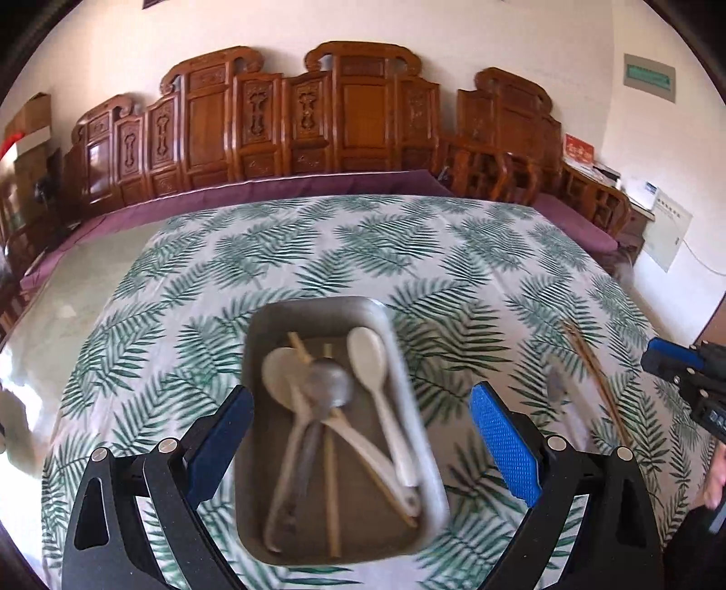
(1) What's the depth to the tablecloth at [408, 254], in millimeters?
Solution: 411 millimeters
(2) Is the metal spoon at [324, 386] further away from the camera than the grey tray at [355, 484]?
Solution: yes
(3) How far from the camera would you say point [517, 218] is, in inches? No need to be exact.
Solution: 23 inches
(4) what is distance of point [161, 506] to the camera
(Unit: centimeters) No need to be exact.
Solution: 4 centimeters
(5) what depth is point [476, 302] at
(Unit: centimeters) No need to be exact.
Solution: 34 centimeters
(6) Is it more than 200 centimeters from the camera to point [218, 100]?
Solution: no
